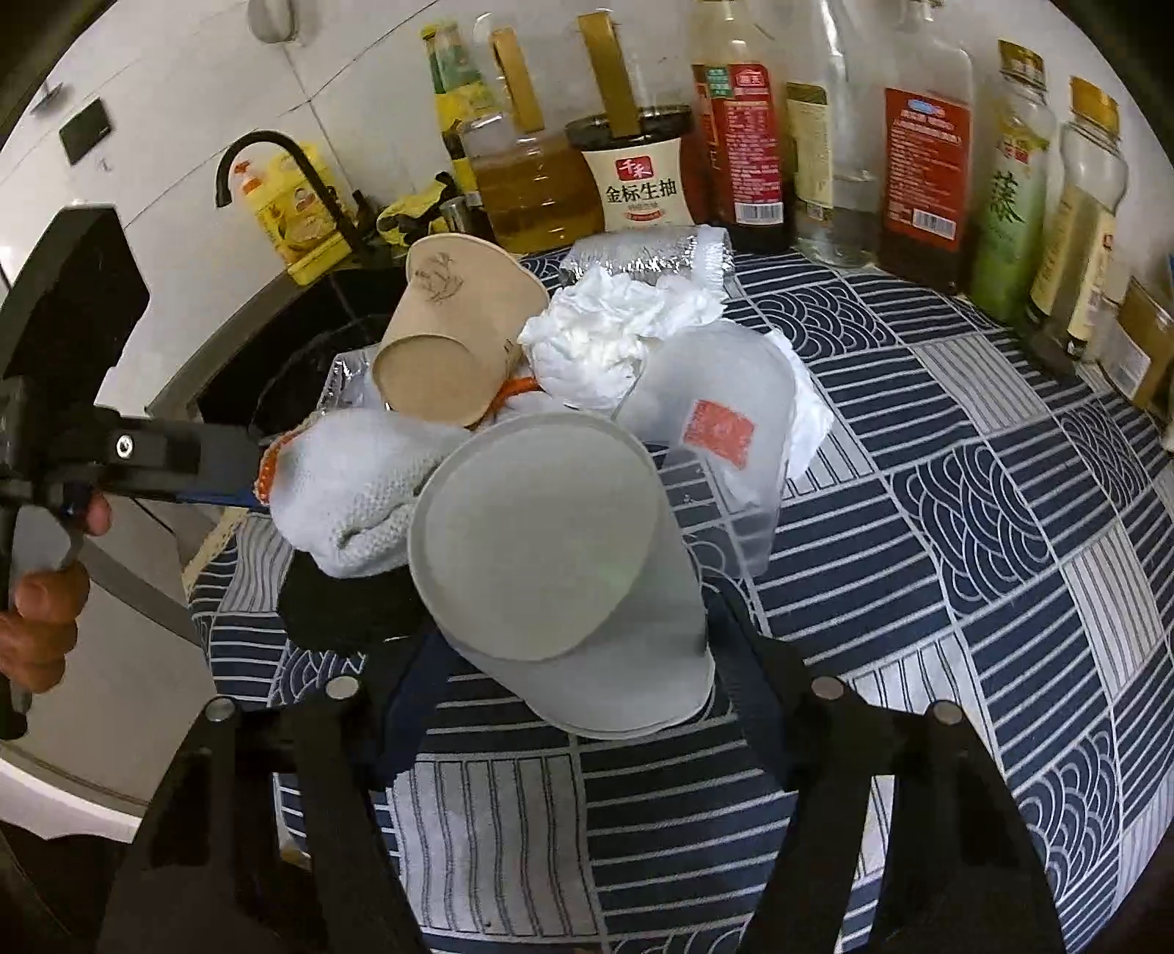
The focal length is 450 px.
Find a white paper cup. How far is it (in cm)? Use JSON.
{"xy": [566, 580], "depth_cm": 7.6}
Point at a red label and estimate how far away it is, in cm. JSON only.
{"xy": [723, 430], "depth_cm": 11.5}
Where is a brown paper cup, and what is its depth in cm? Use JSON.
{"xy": [452, 338], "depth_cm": 15.0}
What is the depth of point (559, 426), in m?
0.095
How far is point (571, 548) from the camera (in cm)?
7.9
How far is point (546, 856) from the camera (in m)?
0.112
